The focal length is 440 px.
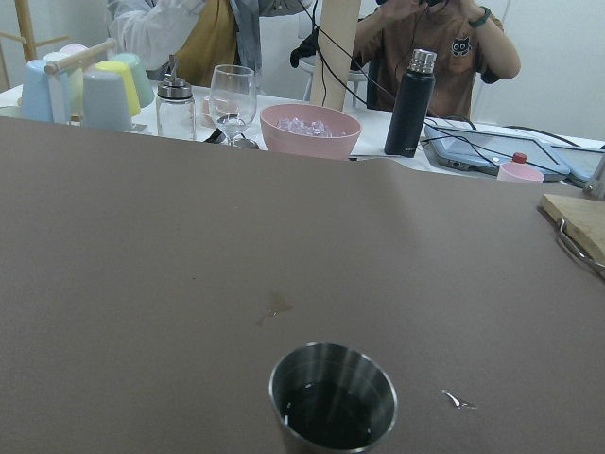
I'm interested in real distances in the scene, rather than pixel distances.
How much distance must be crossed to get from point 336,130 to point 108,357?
0.687m

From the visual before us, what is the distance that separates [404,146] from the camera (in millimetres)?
973

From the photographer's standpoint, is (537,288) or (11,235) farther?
(537,288)

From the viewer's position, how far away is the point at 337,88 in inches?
46.67

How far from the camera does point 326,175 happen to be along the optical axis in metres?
0.606

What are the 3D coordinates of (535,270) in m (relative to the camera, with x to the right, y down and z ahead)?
(0.249, 0.043, 0.470)

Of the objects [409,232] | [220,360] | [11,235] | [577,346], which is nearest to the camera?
[220,360]

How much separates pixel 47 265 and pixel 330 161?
0.400 m

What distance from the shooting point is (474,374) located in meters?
0.333

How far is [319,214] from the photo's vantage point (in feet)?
1.683

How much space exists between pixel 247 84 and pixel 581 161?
0.856 m

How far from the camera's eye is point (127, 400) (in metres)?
0.277

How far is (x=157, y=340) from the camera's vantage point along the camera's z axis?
322 mm

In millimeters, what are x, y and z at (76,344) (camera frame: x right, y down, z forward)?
(-160, 81, 309)

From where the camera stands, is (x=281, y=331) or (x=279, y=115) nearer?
(x=281, y=331)

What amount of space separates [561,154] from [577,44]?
5.827 feet

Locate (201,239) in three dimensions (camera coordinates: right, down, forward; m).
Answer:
(-0.101, 0.010, 0.438)

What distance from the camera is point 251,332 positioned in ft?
1.119

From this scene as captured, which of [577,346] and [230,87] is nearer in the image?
[577,346]

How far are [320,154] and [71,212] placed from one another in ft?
1.463

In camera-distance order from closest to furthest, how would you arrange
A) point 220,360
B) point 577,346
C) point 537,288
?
point 220,360 < point 577,346 < point 537,288

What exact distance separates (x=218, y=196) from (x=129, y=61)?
42.6cm

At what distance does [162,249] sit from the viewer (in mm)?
416
